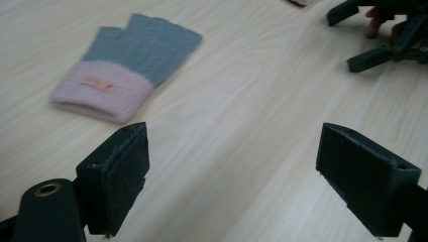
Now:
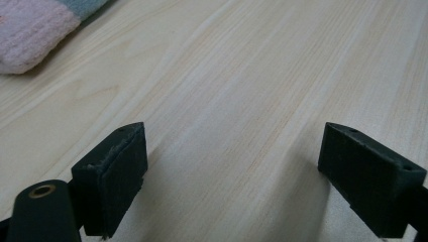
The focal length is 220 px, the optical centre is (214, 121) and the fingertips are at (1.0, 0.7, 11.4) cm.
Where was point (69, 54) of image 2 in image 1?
[146, 110]
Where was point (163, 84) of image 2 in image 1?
[205, 138]
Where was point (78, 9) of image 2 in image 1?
[153, 80]
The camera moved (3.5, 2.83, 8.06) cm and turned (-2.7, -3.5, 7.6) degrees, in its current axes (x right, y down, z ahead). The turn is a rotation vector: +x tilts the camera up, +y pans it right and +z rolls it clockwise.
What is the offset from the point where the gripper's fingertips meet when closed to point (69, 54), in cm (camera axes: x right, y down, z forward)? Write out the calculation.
In image 1: (146, 110)
Lens distortion: small
Corrected for the turn = (146, 110) rotated by (2.7, 3.5, -7.6) degrees = (159, 108)
Shift in x = 159 − 69 = 90 px
Pixels from centre = 159 − 214 = -55 px
Depth = (focal length × move right − pixels from centre × move ahead) / shift = (220 × 3.5 − (-55) × 8.06) / 90 = (770 − (-443.3)) / 90 = 1213.3 / 90 = 13.5 cm
Right of the camera = (x − centre x) × depth / focal length = (69 − 214) × 13.5 / 220 = -8.9 cm
Down from the camera = (y − centre y) × depth / focal length = (54 − 121) × 13.5 / 220 = -4.1 cm
Offset = (right, down, depth) − fingertips = (-8.9, -4.1, 13.5) − (1.0, 0.7, 11.4) = (-9.9, -4.8, 2.1) cm
If I closed now, would that point be between the fingertips? no
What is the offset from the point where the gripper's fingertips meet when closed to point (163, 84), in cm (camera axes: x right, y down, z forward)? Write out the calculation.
In image 1: (205, 138)
Lens distortion: small
Corrected for the turn = (205, 138) rotated by (2.7, 3.5, -7.6) degrees = (220, 128)
Shift in x = 220 − 163 = 57 px
Pixels from centre = 220 − 214 = 6 px
Depth = (focal length × move right − pixels from centre × move ahead) / shift = (220 × 3.5 − 6 × 8.06) / 57 = (770 − 48.36) / 57 = 721.64 / 57 = 12.7 cm
Right of the camera = (x − centre x) × depth / focal length = (163 − 214) × 12.7 / 220 = -2.9 cm
Down from the camera = (y − centre y) × depth / focal length = (84 − 121) × 12.7 / 220 = -2.1 cm
Offset = (right, down, depth) − fingertips = (-2.9, -2.1, 12.7) − (1.0, 0.7, 11.4) = (-3.9, -2.8, 1.3) cm
If I closed now, would that point be between the fingertips? no
